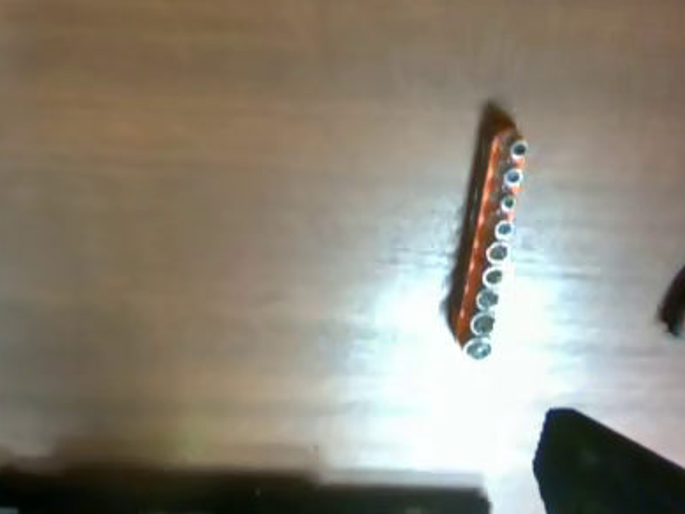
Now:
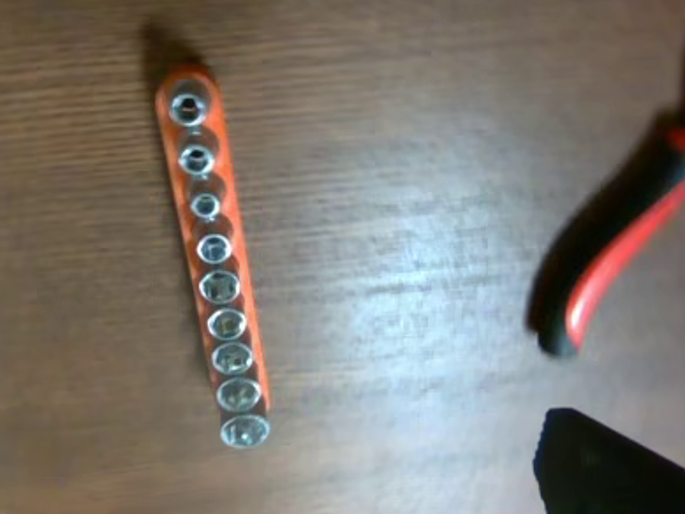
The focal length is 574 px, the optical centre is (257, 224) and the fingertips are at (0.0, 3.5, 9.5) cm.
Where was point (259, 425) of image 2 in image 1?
[489, 347]
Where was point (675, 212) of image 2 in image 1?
out of view
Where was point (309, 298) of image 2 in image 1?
[527, 273]
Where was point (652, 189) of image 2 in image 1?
out of view
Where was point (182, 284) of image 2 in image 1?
[455, 251]
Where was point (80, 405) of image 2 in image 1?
[363, 323]
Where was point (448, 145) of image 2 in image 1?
[637, 191]
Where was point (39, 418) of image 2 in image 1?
[335, 328]
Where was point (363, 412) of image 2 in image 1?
[538, 358]
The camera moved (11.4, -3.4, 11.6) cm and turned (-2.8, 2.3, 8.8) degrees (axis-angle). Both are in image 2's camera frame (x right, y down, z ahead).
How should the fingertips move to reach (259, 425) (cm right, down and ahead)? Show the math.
In image 1: (489, 347)
Lens distortion: small
Corrected for the turn = (489, 347) rotated by (2.8, -2.3, -8.8) degrees = (475, 282)
Parallax in x = 475 - 259 = 216 px
Pixels from centre = 475 - 257 = 218 px
Depth = (focal length * move right - pixels from centre * move ahead) / parallax = (574 * 11.4 - 218 * 11.6) / 216 = (6543.6 - 2528.8) / 216 = 4014.8 / 216 = 18.6 cm
Right of the camera = (x - centre x) * depth / focal length = (259 - 257) * 18.6 / 574 = 0.1 cm
Down from the camera = (y - centre y) * depth / focal length = (425 - 224) * 18.6 / 574 = 6.5 cm
Offset = (right, down, depth) - fingertips = (0.1, 6.5, 18.6) - (0.0, 3.5, 9.5) = (0.1, 3.0, 9.1) cm
Between the fingers? no
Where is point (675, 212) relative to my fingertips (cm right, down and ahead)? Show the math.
In image 1: out of view, so can't triangulate
Depth by eye: about 18.5 cm
Right of the camera: about 13.7 cm
Down from the camera: about -0.4 cm
Offset = (right, down, depth) - fingertips = (13.7, -0.4, 18.5) - (0.0, 3.5, 9.5) = (13.7, -3.9, 9.0) cm
Between the fingers? no
